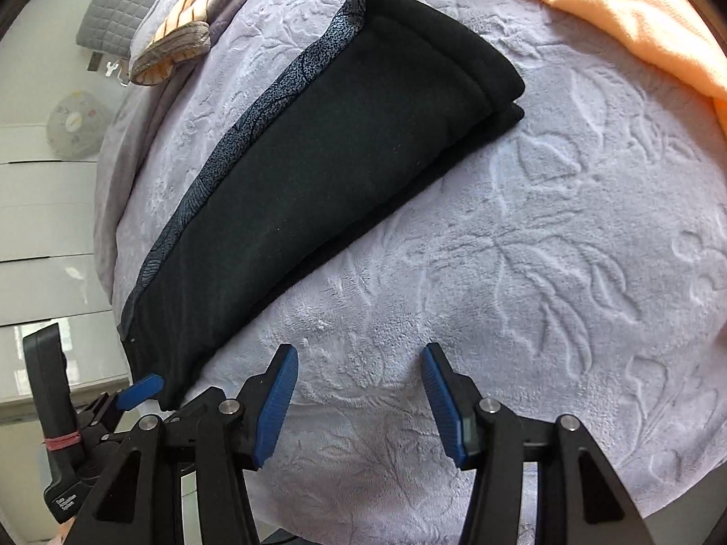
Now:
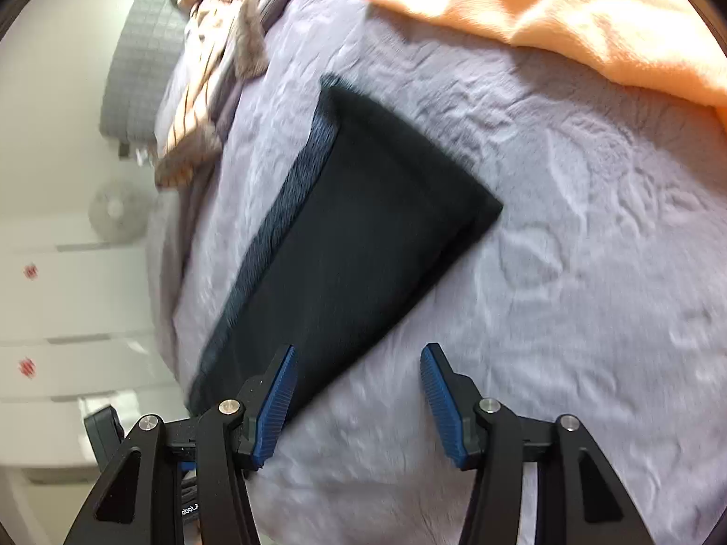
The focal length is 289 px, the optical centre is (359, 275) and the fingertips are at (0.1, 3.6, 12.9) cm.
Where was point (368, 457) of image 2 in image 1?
[334, 369]
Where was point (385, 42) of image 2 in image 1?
out of view
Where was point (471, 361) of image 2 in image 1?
[482, 244]
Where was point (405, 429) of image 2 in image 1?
[387, 330]
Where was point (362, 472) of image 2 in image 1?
[323, 390]
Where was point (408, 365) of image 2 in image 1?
[401, 255]
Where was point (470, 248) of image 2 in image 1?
[485, 146]
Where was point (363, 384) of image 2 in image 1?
[341, 279]
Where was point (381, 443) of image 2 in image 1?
[354, 349]
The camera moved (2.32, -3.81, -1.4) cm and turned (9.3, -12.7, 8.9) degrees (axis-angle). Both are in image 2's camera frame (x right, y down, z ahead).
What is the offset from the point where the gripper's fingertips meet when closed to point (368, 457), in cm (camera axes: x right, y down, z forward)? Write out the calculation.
Same point in image 1: (334, 369)
Lens distortion: significant, but it mostly cancels in the depth
Without the rotation = (334, 369) rotated by (-9.3, 12.7, -8.9) degrees = (419, 424)
Shift in x = 419 - 368 = 51 px
Pixels from centre = 419 - 359 = 60 px
Depth = (focal length * move right - pixels from centre * move ahead) / shift = (289 * 2.32 - 60 * (-1.4)) / 51 = (670.48 - (-84)) / 51 = 754.48 / 51 = 14.8 cm
Right of the camera: about 0.5 cm
Down from the camera: about 10.9 cm
From the fingertips = (right, down, depth) - fingertips = (0.5, 10.9, 14.8) - (0.1, 3.6, 12.9) = (0.4, 7.3, 1.9) cm
Between the fingers? no
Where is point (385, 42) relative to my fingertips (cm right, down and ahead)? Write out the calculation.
Same point in image 1: out of view, so can't triangulate
Depth by eye: about 13.6 cm
Right of the camera: about 1.6 cm
Down from the camera: about -14.6 cm
From the fingertips = (right, down, depth) - fingertips = (1.6, -14.6, 13.6) - (0.1, 3.6, 12.9) = (1.5, -18.2, 0.7) cm
Between the fingers? no
